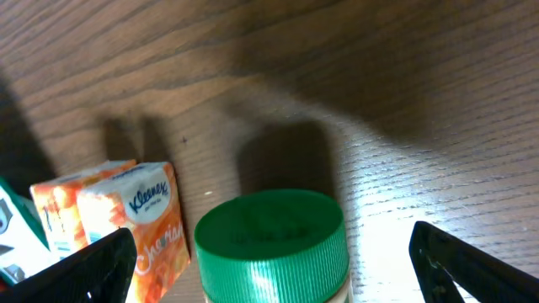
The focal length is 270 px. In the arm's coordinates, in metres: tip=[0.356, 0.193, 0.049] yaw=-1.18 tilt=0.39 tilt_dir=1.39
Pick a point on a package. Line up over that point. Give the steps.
Package: pixel (131, 201)
Going straight down, the gripper lands at: (266, 249)
Gap right in the image ≈ -0.078 m
Gap up in the image ≈ 0.000 m
Image right, in the arm's axes = (cos(yaw), sin(yaw)) = (cos(-1.18), sin(-1.18)) = (0.381, -0.925)
Image up, in the arm's axes = (-sin(yaw), cos(yaw)) = (0.925, 0.381)
Move = gap right × image right + gap up × image up = -0.078 × (0.381, -0.925) + 0.000 × (0.925, 0.381) = (-0.030, 0.072) m
Goal = tip + move = (0.356, 0.193) + (-0.030, 0.072) = (0.326, 0.265) m
Distance to move = √((-0.030)² + 0.072²) = 0.078 m
Lined up already (within 0.02 m)? 0.078 ≥ 0.02, so no
